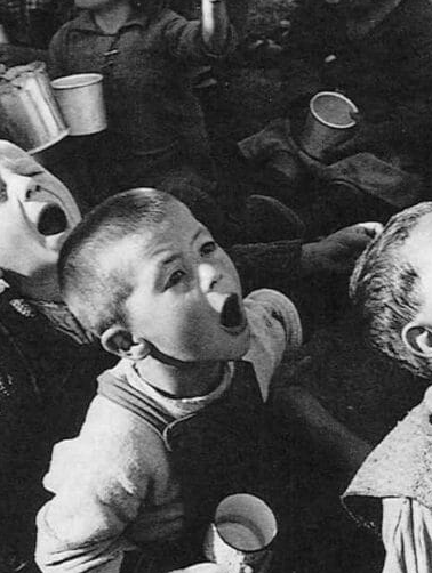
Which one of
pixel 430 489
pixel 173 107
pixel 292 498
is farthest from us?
pixel 173 107

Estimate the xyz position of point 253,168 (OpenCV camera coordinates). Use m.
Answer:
(0.07, -0.21, 2.45)

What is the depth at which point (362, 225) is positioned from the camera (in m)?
2.27

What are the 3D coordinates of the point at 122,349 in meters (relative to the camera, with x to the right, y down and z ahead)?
(-0.12, 0.08, 1.79)

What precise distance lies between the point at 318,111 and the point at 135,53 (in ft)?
1.09

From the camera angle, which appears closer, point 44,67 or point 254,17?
point 44,67

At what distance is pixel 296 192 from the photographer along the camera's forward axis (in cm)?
240

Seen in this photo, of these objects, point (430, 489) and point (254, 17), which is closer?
point (430, 489)

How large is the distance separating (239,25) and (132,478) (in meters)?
1.17

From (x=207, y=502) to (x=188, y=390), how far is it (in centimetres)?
15

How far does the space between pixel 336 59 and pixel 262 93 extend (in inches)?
6.7

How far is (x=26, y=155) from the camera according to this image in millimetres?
1984

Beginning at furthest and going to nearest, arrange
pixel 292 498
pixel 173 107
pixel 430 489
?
pixel 173 107 → pixel 292 498 → pixel 430 489

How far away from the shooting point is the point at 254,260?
2226 millimetres

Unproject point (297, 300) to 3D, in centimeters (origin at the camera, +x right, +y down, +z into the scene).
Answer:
(14, 2, 227)

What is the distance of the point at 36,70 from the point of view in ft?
7.15

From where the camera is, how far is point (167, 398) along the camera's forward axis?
1802 mm

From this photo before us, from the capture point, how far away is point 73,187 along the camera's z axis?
2.26 m

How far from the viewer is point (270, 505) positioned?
1.92 metres

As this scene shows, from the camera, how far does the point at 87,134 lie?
2261 mm

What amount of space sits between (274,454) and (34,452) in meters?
0.34

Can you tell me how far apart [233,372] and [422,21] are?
0.87 m

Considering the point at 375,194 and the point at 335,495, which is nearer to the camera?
the point at 335,495
